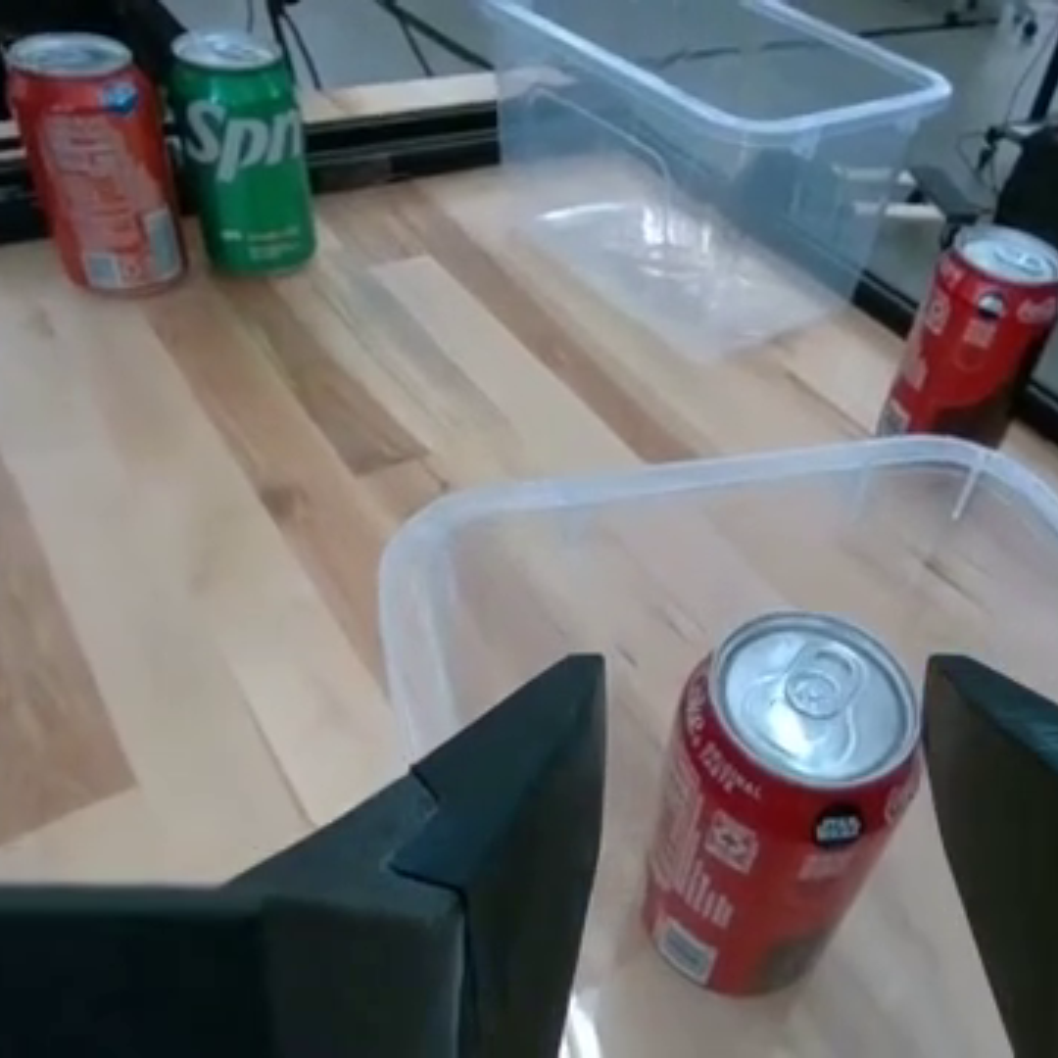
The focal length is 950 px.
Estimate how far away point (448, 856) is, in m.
0.062
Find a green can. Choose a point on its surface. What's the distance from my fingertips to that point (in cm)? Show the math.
Where the fingertips would meet: pixel (765, 692), depth ≈ 10.9 cm
Green can: pixel (233, 83), depth ≈ 50.2 cm
Forward = object depth − fingertip depth = 50.2 − 10.9 = 39.3 cm
Right of the fingertips ≈ -24.5 cm
Down from the fingertips ≈ -25.7 cm
Total distance = √(forward² + right² + down²) = √(39.3² + (-24.5)² + (-25.7)²) = 53.0 cm
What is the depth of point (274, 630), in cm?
38.3
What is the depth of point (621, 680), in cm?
38.9
